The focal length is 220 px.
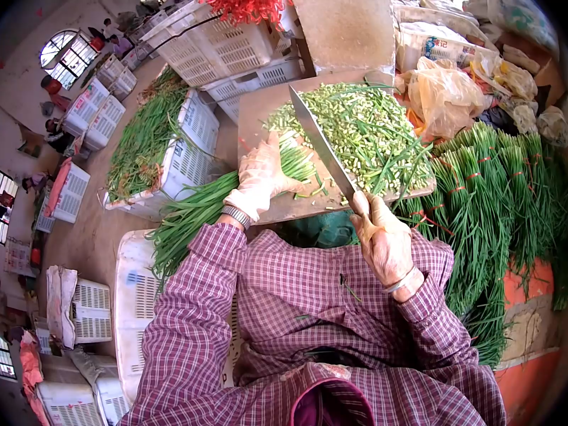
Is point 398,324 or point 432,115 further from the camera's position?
point 432,115

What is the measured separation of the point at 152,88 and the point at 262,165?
1.286 m

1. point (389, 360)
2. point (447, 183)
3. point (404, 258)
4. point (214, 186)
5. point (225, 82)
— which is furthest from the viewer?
point (225, 82)

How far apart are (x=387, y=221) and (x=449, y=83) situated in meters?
0.737

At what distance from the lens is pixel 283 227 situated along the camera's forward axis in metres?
0.838

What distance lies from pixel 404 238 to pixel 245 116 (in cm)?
51.8

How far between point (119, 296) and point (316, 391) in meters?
0.730

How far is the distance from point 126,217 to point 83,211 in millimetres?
1054

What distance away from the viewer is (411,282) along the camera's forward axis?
0.802ft

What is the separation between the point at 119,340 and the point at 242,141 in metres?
0.779

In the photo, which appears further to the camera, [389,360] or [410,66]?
[410,66]

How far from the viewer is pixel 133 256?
666mm

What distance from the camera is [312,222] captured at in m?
0.558

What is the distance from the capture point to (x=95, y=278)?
1.114 metres

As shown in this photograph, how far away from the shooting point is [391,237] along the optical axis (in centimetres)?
25.6

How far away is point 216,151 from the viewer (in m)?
1.114

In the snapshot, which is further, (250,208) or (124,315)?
(124,315)

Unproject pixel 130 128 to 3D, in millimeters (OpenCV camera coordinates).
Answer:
(-797, -447, 871)

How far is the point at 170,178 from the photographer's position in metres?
0.727

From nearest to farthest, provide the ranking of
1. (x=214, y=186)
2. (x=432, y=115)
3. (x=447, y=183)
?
(x=214, y=186) < (x=447, y=183) < (x=432, y=115)

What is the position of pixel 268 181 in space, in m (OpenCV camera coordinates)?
(-0.024, -0.050, 0.346)

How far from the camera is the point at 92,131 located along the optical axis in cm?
155.0

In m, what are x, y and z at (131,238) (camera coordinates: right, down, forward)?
(-0.538, 0.091, 0.631)
